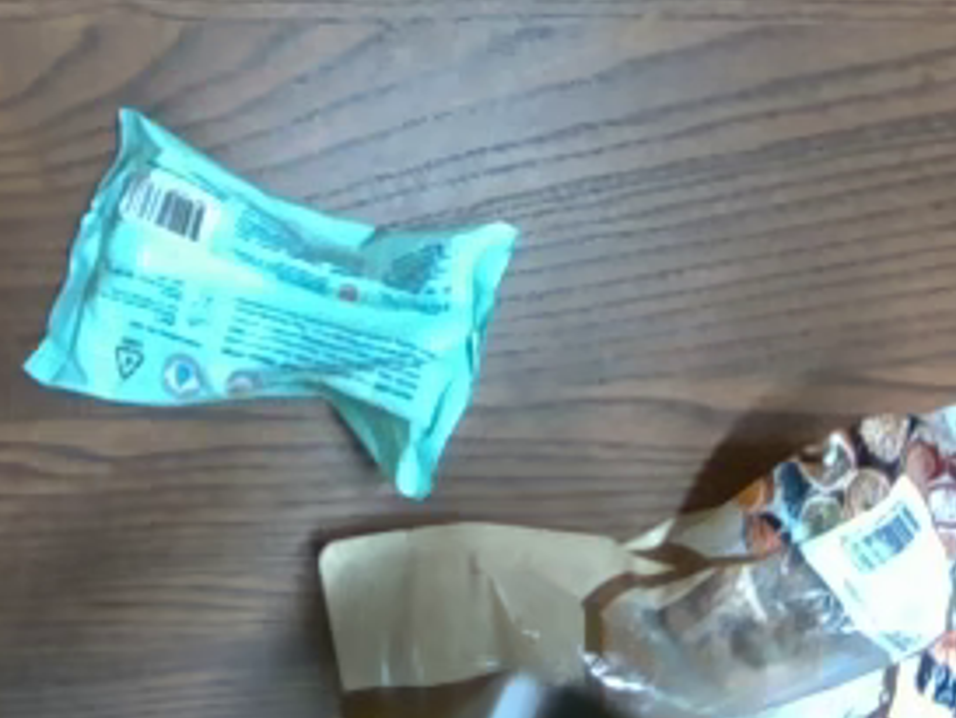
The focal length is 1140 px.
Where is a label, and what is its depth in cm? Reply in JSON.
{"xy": [877, 558], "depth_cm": 31.5}
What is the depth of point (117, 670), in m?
0.344
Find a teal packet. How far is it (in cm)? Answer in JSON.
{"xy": [239, 295], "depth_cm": 32.8}
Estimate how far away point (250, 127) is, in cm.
36.3
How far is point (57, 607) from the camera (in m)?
0.343
